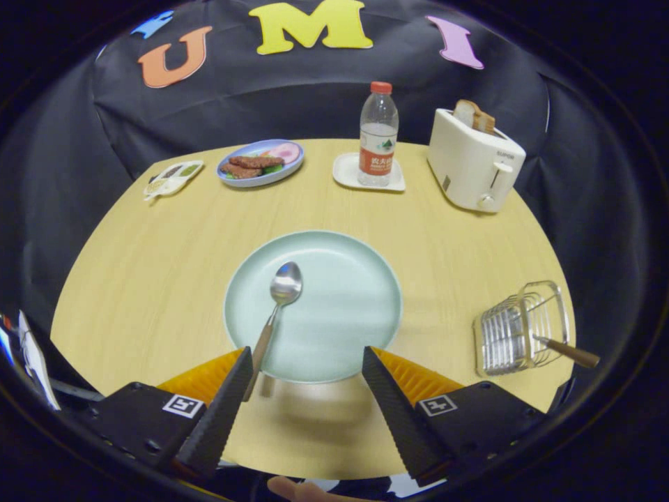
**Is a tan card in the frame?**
no

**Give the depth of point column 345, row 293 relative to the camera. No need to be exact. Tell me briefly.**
About 28 cm from the camera.

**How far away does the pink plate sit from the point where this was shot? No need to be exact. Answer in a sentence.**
There isn't a pink plate in this view.

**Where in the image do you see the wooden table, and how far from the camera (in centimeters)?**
column 150, row 279, 28 cm

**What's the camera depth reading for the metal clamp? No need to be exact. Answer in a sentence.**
I can't tell, because I don't see any metal clamp.

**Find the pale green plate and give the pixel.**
column 345, row 307

